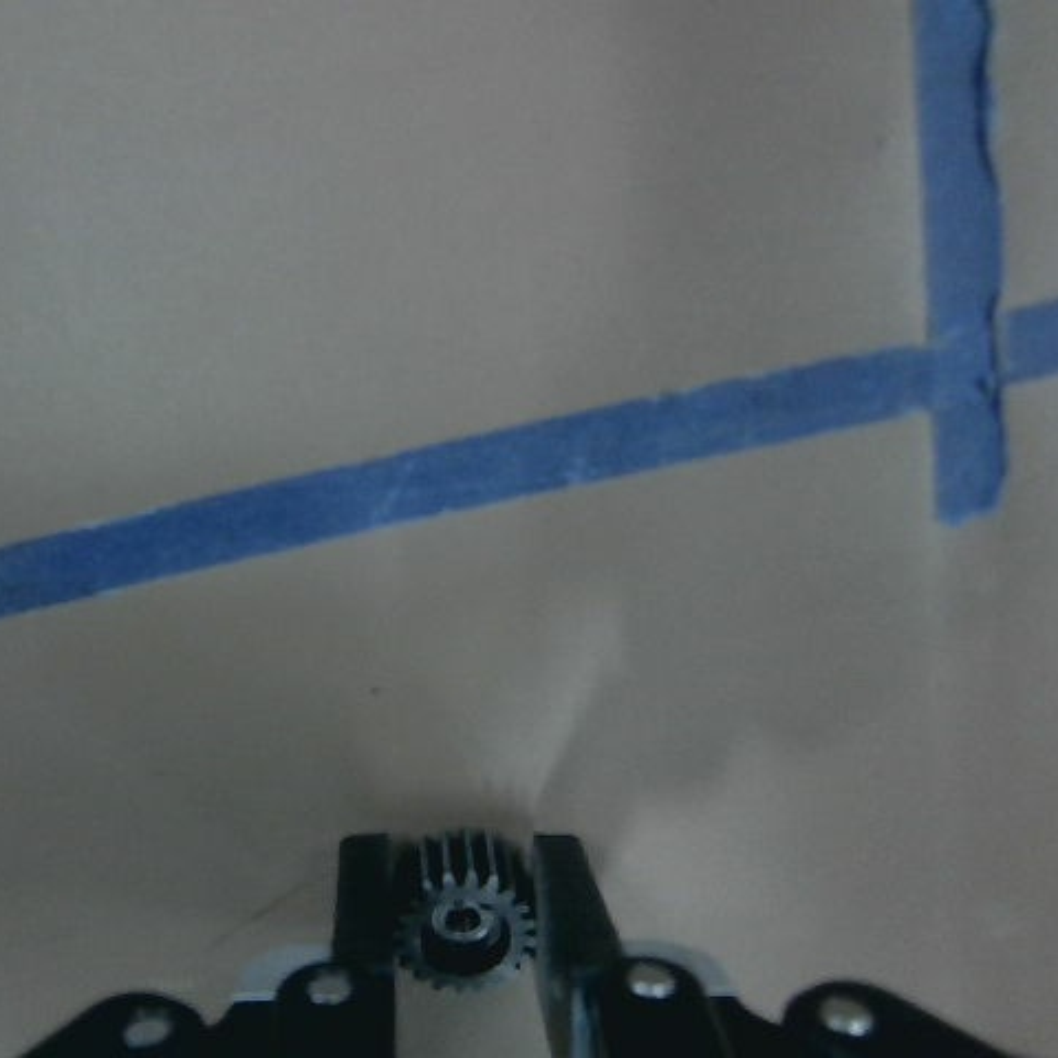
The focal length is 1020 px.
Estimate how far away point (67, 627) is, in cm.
14.6
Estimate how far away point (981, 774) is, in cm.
15.6
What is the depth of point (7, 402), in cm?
13.6
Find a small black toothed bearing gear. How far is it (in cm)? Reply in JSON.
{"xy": [455, 924], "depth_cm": 12.9}
